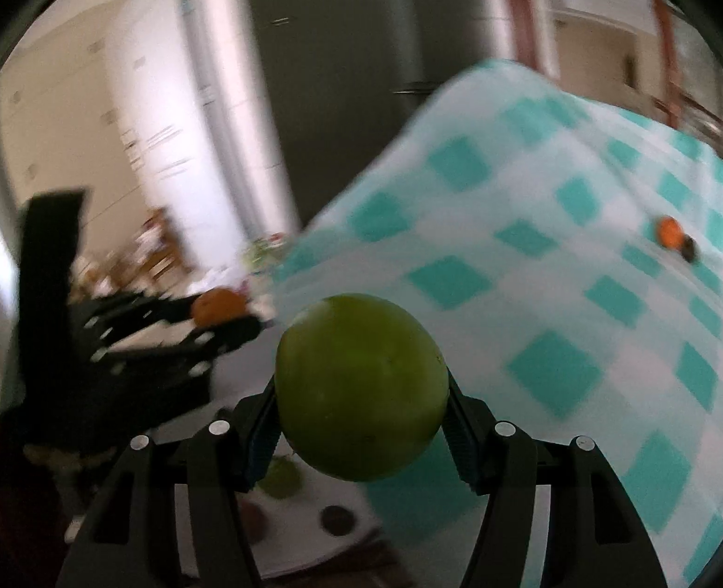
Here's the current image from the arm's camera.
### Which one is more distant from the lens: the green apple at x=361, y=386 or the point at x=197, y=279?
The point at x=197, y=279.

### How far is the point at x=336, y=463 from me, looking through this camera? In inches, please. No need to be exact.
3 inches.

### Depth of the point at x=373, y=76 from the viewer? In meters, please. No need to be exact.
0.57 meters.

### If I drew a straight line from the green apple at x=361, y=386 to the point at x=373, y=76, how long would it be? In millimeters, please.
757 millimeters.

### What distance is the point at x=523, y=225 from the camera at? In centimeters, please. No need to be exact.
27 centimeters.

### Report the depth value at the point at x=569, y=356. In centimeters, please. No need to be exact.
16 centimeters.

